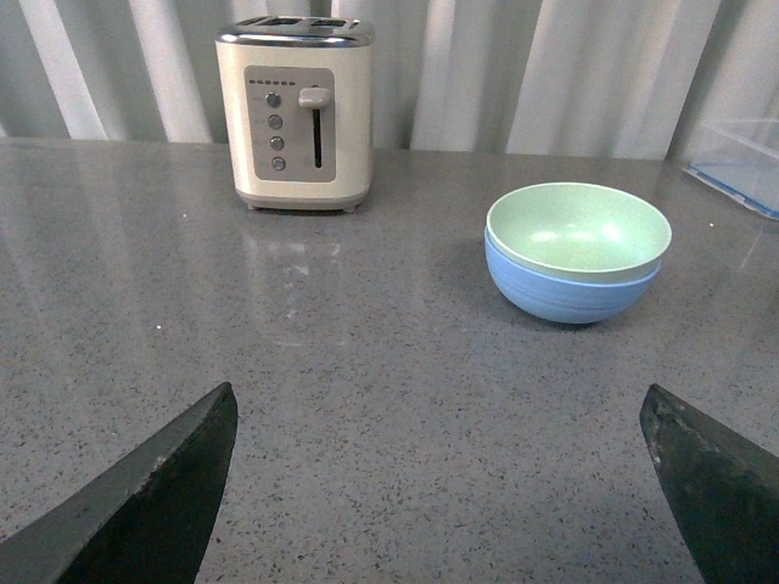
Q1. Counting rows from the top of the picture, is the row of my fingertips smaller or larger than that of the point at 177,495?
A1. Smaller.

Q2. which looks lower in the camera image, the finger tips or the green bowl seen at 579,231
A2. The finger tips.

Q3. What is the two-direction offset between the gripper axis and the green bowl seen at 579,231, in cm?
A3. Right 16.4 centimetres, down 9.7 centimetres.

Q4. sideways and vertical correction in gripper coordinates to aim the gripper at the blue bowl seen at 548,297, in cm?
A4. Right 10.7 centimetres, down 10.6 centimetres.

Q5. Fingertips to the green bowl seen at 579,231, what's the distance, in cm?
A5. 38.4 centimetres.

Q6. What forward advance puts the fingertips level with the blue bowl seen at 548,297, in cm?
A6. 22.8 centimetres.

